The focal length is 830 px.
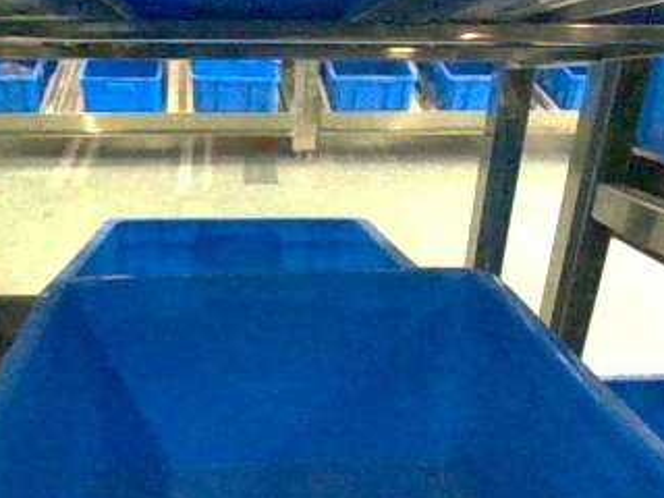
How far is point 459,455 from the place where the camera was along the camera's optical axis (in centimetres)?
65.1

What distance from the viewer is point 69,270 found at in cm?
78.2

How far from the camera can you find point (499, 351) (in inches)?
23.14

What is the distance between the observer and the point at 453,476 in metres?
0.648

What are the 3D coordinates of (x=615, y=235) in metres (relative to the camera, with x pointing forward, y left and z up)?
(1.033, -0.333, 0.012)

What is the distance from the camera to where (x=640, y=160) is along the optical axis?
1.010 m

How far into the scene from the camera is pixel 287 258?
1081mm

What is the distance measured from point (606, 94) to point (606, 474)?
668 mm

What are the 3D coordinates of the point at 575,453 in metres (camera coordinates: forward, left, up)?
(0.455, -0.132, -0.112)

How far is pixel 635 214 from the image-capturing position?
3.146ft

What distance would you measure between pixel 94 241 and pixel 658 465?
68.5cm

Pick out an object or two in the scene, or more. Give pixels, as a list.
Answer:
- steel shelf (206, 34)
- dark blue crate (287, 405)

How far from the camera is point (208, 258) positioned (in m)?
1.072
